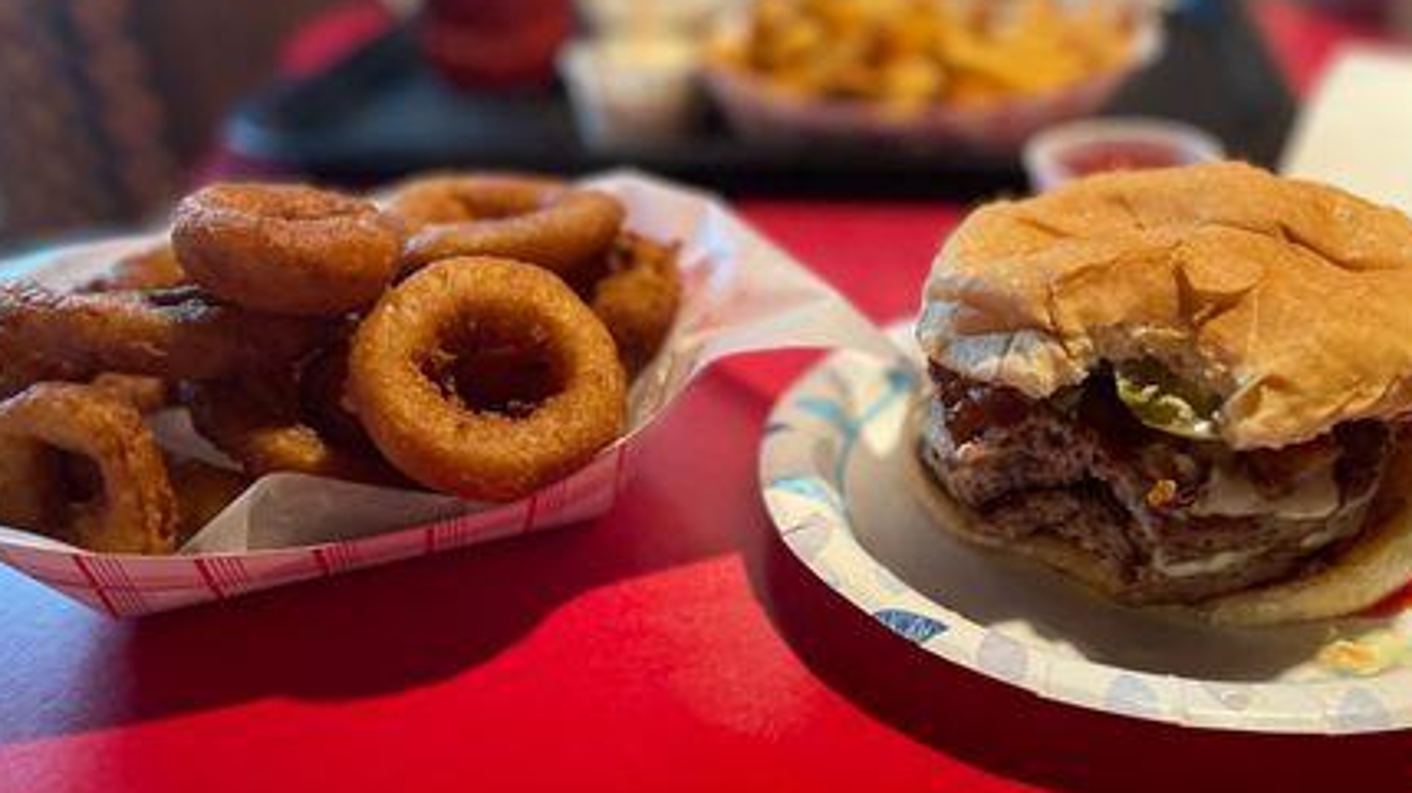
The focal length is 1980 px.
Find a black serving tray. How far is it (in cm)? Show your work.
Location: (541, 129)
Endpoints: (225, 139), (1291, 100)
Apparent size = sqrt((1291 - 225)**2 + (139 - 100)**2) = 1067 px
Physical size ~ 37.1 cm
Distance from the camera = focal length * physical size / apparent size = 1980 * 37.1 / 1067 = 68.8 cm
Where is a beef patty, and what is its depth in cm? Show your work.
Location: (1147, 485)
Endpoints: (923, 445), (1364, 524)
Apparent size = sqrt((1364 - 923)**2 + (524 - 445)**2) = 448 px
Physical size ~ 8.7 cm
Distance from the camera = focal length * physical size / apparent size = 1980 * 8.7 / 448 = 38.5 cm
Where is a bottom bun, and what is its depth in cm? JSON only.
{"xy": [1268, 603], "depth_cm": 38.3}
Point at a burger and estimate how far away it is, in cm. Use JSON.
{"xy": [1206, 386], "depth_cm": 36.7}
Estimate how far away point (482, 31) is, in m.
0.726
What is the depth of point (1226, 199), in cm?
39.6
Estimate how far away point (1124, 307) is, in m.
0.372
